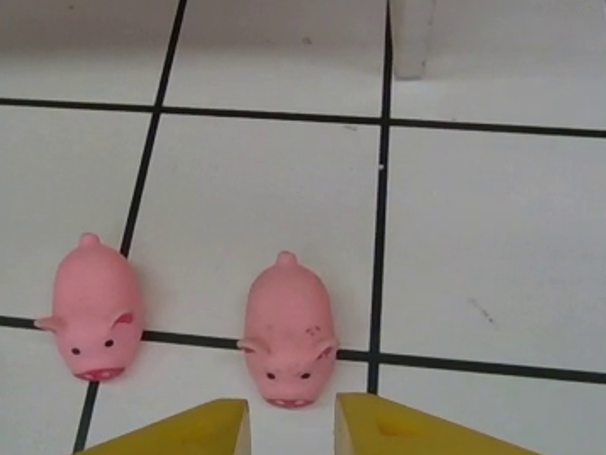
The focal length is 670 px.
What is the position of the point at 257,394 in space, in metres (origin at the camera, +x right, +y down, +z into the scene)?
(-0.016, 0.059, 0.241)

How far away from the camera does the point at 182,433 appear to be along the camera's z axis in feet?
0.259

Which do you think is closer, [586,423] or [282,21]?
[586,423]

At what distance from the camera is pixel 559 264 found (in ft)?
0.841

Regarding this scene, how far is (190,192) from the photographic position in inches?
10.82

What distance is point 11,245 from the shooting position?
10.56 inches

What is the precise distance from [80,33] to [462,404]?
236 millimetres

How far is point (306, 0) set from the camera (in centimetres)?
31.5

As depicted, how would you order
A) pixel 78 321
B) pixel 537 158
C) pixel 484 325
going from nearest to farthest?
pixel 78 321
pixel 484 325
pixel 537 158

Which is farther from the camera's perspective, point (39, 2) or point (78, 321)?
point (39, 2)

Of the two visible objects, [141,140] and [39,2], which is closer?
[141,140]

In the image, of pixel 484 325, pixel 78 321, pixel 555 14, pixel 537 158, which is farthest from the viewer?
pixel 555 14

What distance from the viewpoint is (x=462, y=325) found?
24.8 cm

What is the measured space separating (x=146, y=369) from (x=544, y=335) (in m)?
0.144

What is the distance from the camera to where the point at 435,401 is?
238 mm

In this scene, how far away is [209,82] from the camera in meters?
0.297

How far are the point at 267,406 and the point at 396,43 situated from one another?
0.159m

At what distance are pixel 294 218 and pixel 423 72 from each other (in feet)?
0.294

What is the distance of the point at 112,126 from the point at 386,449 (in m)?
0.244

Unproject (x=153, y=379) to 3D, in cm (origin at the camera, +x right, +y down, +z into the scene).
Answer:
(-5.4, 5.5, 24.4)

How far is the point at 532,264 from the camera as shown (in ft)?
0.842

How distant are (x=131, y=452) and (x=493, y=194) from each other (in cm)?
22.0

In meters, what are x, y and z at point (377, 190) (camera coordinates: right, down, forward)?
(0.030, -0.015, 0.272)
